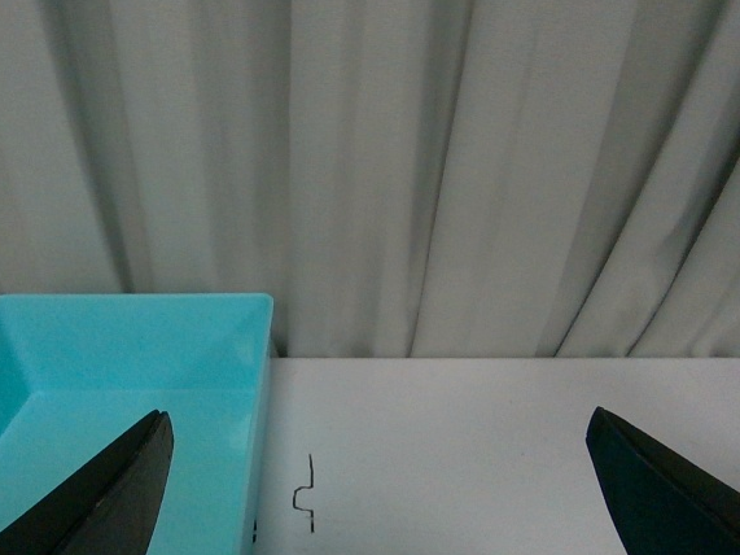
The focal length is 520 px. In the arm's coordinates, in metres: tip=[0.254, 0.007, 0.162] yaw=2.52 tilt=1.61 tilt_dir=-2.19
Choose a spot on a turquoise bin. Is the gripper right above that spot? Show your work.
Turquoise bin: pixel (68, 363)
Going straight down, the gripper lands: below the image
Gap right in the image ~ -0.240 m
Gap up in the image ~ 0.313 m
Image right, in the arm's axes = (cos(yaw), sin(yaw)) = (cos(2.52), sin(2.52)) = (-0.813, 0.582)
Image up, in the arm's axes = (-sin(yaw), cos(yaw)) = (-0.582, -0.813)
Move = gap right * image right + gap up * image up = -0.240 * (-0.813, 0.582) + 0.313 * (-0.582, -0.813) = (0.013, -0.394) m
Goal = tip + move = (0.254, 0.007) + (0.013, -0.394) = (0.267, -0.387) m
Distance to move = sqrt(0.013**2 + (-0.394)**2) = 0.394 m
Lined up (within 0.02 m)? 0.394 >= 0.02, so no
